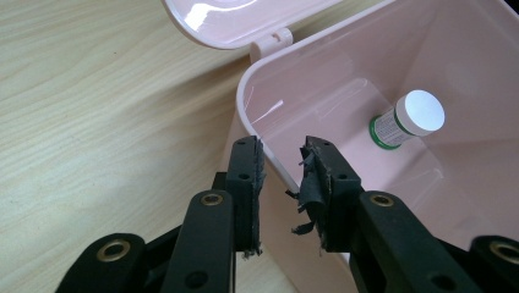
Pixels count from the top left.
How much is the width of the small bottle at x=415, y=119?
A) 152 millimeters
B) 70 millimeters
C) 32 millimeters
C

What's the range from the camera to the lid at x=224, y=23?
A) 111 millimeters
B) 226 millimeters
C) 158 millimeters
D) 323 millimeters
C

